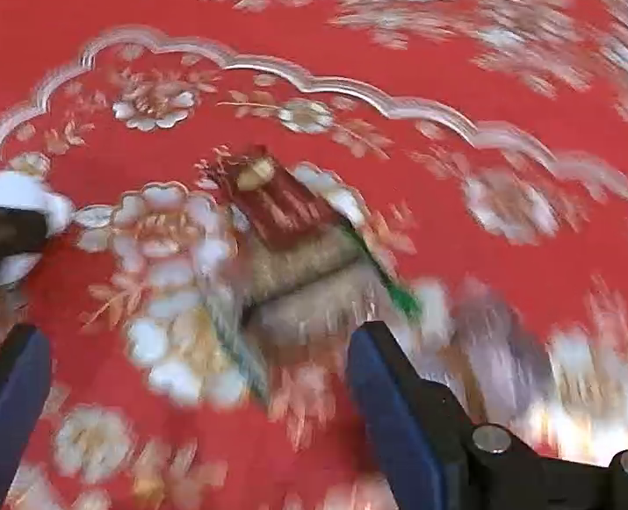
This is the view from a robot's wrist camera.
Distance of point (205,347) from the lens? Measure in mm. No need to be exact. 210
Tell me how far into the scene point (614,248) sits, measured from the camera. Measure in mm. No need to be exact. 246
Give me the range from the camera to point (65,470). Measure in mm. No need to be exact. 176
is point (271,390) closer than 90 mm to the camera nope
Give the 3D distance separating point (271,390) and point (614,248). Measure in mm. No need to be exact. 182
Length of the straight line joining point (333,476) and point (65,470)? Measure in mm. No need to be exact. 98
